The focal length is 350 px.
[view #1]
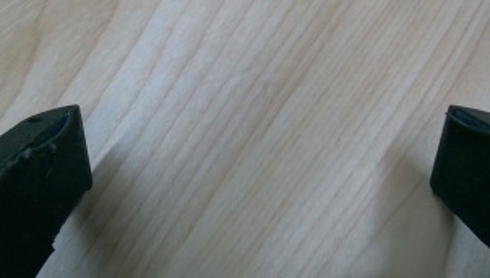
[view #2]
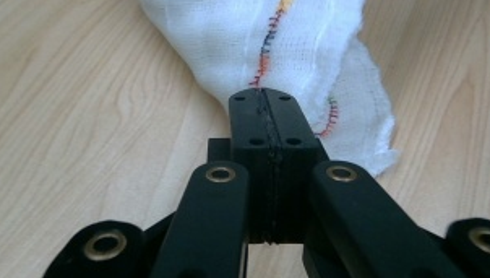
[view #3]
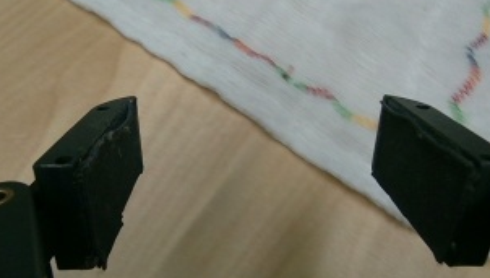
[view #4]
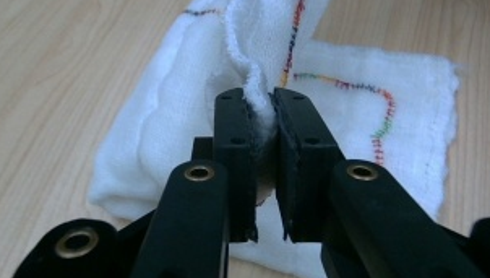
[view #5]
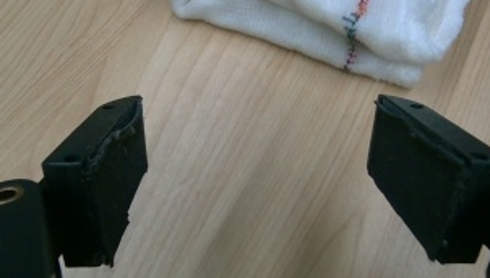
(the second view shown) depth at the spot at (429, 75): 7.4 in
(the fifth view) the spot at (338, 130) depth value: 5.7 in
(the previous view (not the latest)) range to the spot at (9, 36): 9.3 in
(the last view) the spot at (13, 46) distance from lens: 7.1 in
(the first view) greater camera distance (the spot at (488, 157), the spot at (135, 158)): The spot at (135, 158)
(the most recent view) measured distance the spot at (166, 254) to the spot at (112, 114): 2.5 in
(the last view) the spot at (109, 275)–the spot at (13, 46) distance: 5.2 in
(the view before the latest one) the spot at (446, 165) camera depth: 6.9 in
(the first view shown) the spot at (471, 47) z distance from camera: 4.4 in
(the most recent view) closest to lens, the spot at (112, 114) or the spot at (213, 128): The spot at (112, 114)
